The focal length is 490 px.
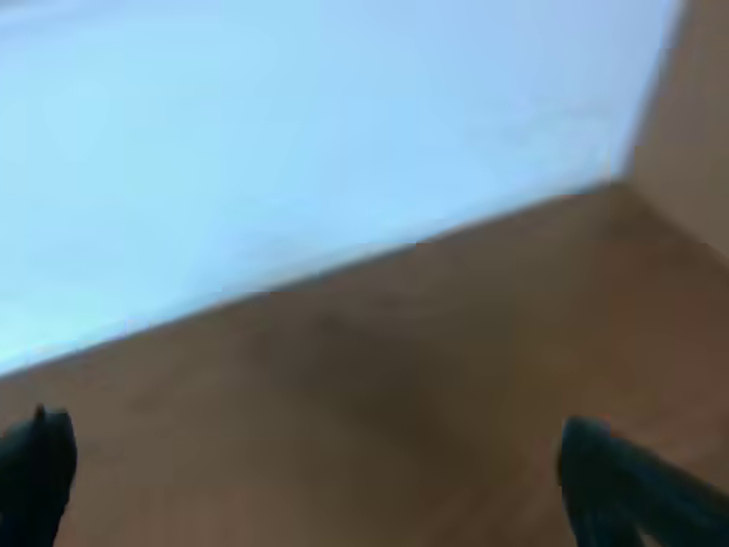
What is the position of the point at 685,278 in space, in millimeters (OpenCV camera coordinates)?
(363, 6, 596)

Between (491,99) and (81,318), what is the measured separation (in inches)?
20.24

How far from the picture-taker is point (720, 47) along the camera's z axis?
556mm

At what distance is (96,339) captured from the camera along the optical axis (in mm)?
548

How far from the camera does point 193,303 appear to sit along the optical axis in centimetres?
57.5

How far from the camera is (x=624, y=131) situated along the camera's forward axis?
67.7 cm

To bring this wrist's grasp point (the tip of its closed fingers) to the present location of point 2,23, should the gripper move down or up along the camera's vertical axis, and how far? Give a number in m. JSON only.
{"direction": "up", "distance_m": 0.214}

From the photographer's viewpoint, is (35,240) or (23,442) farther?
(35,240)

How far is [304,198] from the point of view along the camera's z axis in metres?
0.539

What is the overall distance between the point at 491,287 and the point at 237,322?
30.5 cm

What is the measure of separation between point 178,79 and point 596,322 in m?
0.488

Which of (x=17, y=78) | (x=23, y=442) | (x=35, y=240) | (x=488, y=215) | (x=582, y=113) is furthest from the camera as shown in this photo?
(x=488, y=215)

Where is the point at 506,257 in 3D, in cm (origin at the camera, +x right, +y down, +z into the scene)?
(17.4, -2.0, 63.3)

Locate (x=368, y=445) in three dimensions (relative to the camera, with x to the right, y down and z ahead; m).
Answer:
(0.002, 0.165, 0.476)

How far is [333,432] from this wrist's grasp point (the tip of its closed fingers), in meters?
0.411

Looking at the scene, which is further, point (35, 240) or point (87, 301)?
point (87, 301)

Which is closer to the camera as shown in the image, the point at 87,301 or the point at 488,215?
the point at 87,301

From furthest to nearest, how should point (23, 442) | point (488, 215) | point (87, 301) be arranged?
point (488, 215)
point (87, 301)
point (23, 442)

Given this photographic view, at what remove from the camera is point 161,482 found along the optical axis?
0.456 metres

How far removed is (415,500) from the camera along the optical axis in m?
0.441

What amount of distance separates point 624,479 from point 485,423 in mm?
428

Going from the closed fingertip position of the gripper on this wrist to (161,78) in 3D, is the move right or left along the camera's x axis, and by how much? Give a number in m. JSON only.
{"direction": "left", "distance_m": 0.160}

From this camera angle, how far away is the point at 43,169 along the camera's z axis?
0.397 metres

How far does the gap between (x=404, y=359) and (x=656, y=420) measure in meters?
0.238

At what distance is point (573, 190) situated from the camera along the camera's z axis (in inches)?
27.99

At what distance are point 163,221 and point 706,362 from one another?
1.843 feet

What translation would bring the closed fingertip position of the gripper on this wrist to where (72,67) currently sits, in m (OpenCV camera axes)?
(-0.218, -0.196, 0.266)
